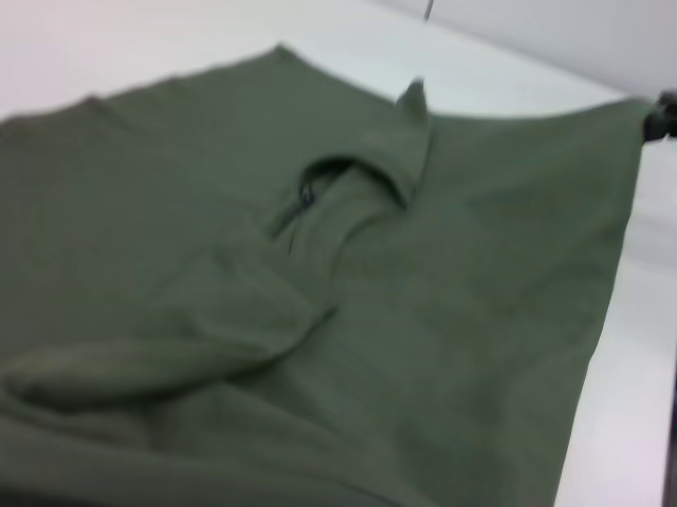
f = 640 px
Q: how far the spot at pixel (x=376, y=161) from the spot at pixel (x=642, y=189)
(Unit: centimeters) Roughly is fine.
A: 25 cm
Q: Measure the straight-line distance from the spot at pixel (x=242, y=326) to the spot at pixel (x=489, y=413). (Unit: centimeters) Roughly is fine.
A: 14 cm
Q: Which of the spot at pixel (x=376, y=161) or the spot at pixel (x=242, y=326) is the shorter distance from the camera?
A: the spot at pixel (x=242, y=326)
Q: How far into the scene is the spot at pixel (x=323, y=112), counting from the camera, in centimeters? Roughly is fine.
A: 55 cm
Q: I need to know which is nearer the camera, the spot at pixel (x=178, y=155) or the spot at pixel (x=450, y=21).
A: the spot at pixel (x=178, y=155)
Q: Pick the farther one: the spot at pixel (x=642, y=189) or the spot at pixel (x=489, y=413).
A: the spot at pixel (x=642, y=189)
